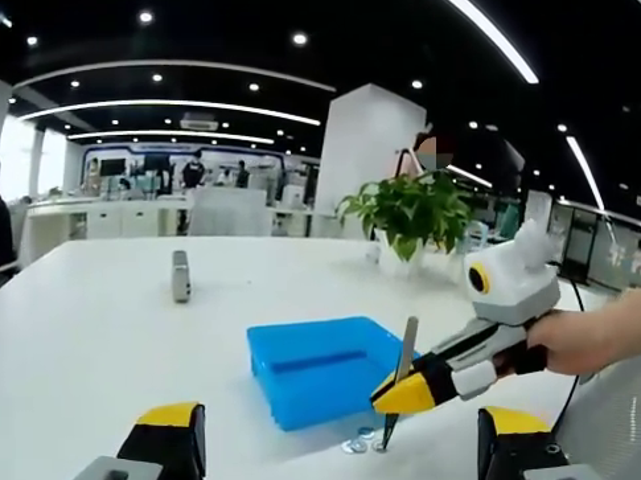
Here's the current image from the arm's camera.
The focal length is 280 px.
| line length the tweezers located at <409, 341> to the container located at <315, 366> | 0.16 m |
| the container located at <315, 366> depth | 0.32 m |
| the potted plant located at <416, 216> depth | 0.72 m |
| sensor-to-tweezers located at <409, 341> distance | 0.20 m |
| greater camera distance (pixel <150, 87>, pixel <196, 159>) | pixel <196, 159> |
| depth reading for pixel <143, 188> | 4.31 m |
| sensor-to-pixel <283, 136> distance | 4.98 m |
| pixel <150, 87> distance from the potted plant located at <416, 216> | 4.68 m |
